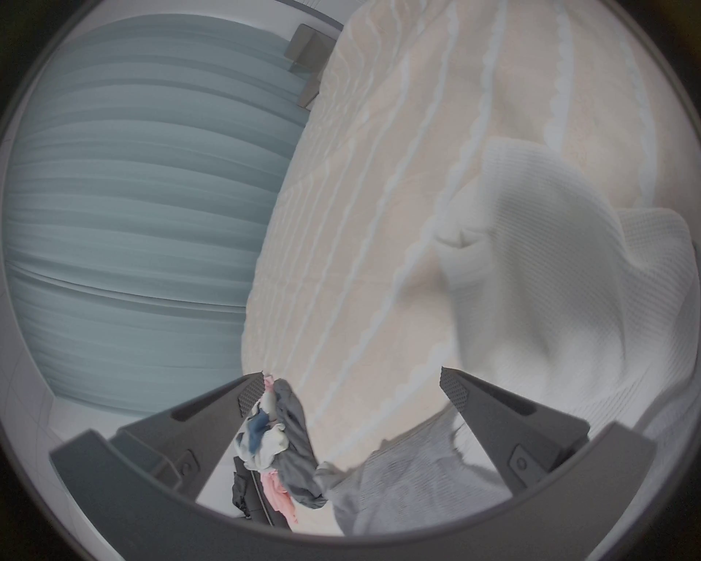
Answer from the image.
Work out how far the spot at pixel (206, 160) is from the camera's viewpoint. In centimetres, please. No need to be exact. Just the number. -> 74
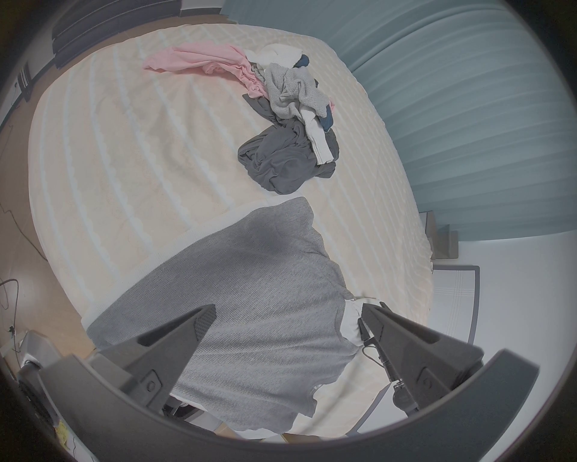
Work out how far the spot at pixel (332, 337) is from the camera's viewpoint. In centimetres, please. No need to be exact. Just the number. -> 36
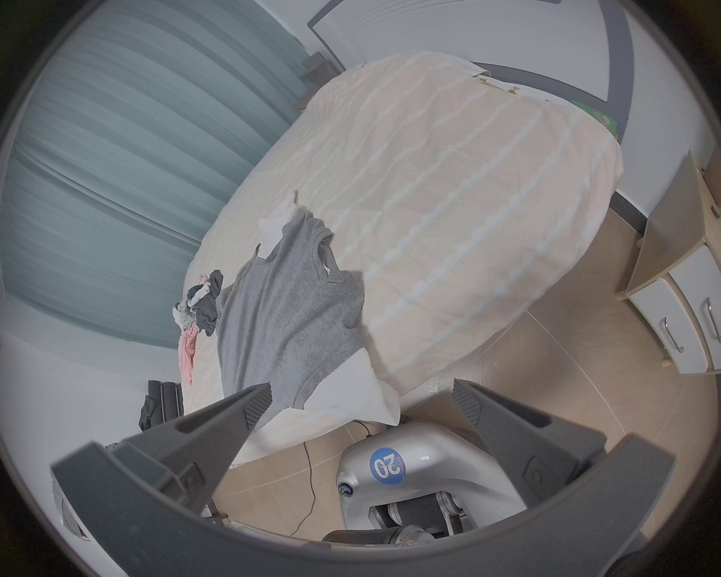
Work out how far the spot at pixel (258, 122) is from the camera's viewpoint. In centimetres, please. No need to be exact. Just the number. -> 106
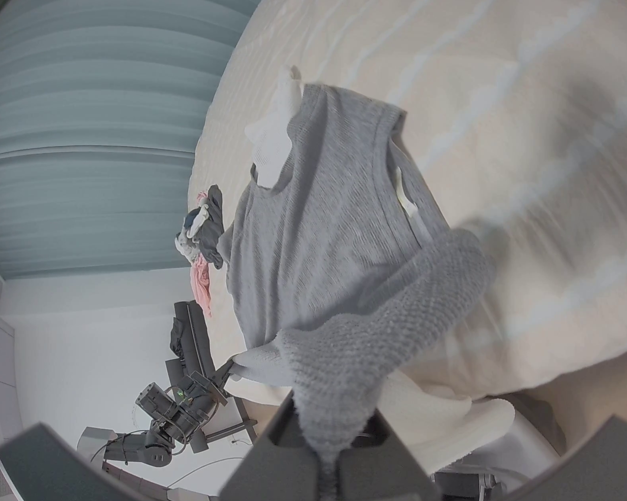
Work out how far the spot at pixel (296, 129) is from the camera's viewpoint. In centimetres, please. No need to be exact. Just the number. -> 24
